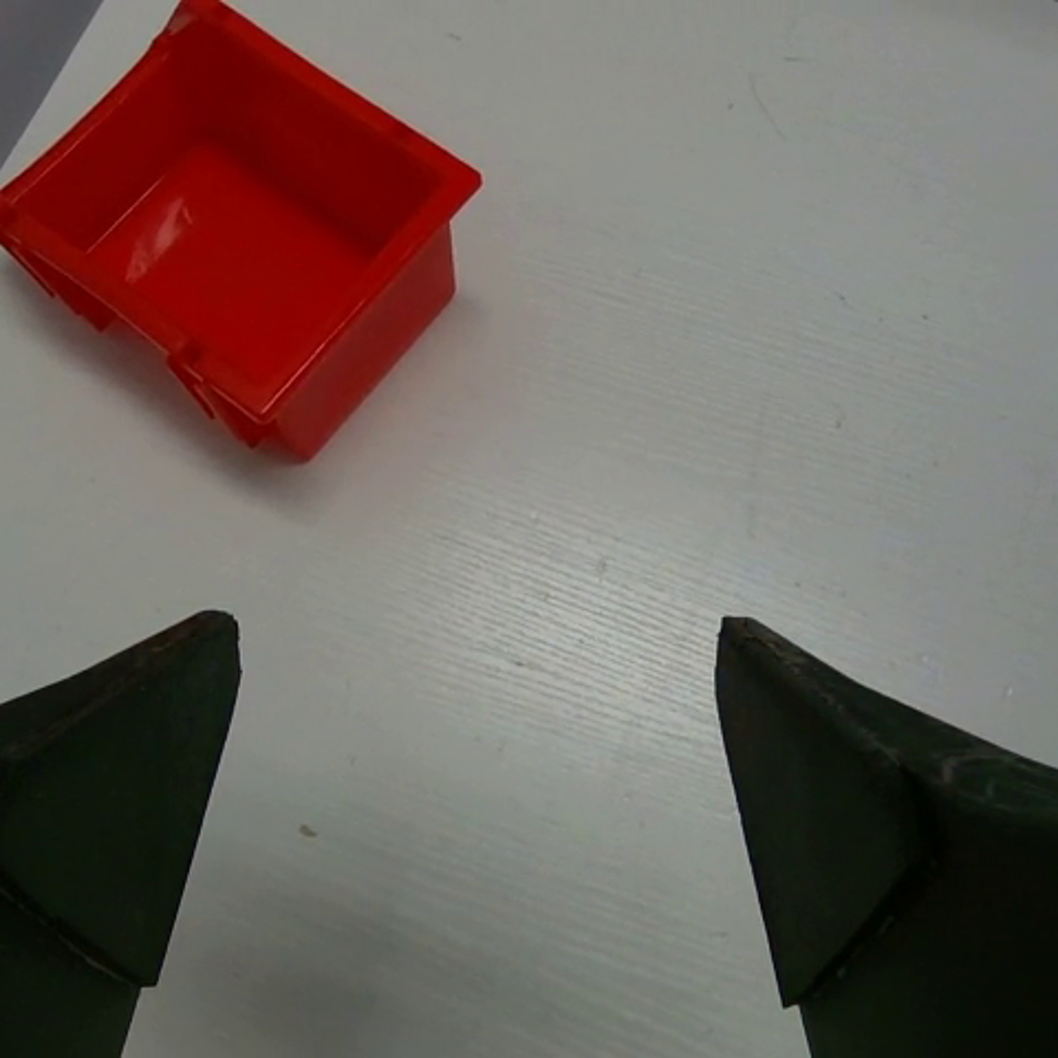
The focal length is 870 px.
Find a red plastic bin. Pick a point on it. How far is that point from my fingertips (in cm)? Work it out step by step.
Where the fingertips would meet: at (472, 635), depth ≈ 14.9 cm
Red plastic bin: at (239, 210), depth ≈ 39.1 cm
Forward = object depth − fingertip depth = 39.1 − 14.9 = 24.2 cm
Right of the fingertips ≈ -11.5 cm
Down from the fingertips ≈ -16.5 cm
Distance = √(forward² + right² + down²) = √(24.2² + (-11.5)² + (-16.5)²) = 31.5 cm
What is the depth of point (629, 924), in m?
0.32
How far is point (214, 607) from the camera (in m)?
0.35
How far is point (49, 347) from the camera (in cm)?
37.6
